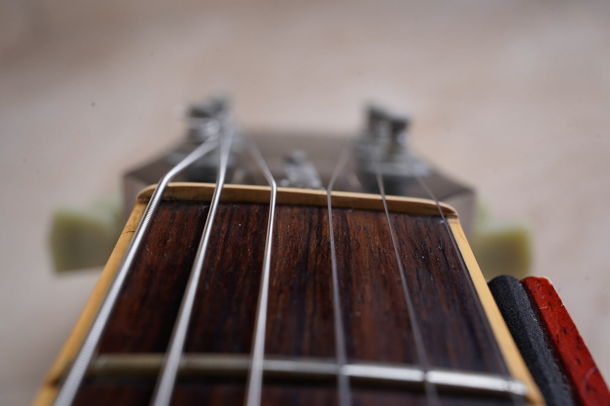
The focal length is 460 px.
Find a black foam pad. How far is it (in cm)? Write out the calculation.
Position in the image: (530, 338)
Edge pixels: (499, 276), (563, 405)
Apparent span = √((563 - 499)² + (405 - 276)²) = 144 px
True span ≈ 1.7 cm
Distance = focal length · true span / apparent span = 460 · 1.7 / 144 = 5.4 cm
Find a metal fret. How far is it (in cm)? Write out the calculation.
Position in the image: (313, 371)
Edge pixels: (93, 362), (526, 389)
Apparent span = √((526 - 93)² + (389 - 362)²) = 434 px
True span ≈ 4.0 cm
Distance = focal length · true span / apparent span = 460 · 4.0 / 434 = 4.2 cm
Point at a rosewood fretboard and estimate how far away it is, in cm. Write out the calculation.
Position in the image: (295, 303)
Edge pixels: (115, 310), (478, 303)
Apparent span = √((478 - 115)² + (310 - 303)²) = 363 px
True span ≈ 3.9 cm
Distance = focal length · true span / apparent span = 460 · 3.9 / 363 = 4.9 cm
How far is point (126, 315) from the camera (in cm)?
4.6
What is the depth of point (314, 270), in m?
0.054
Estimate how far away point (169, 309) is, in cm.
4.7
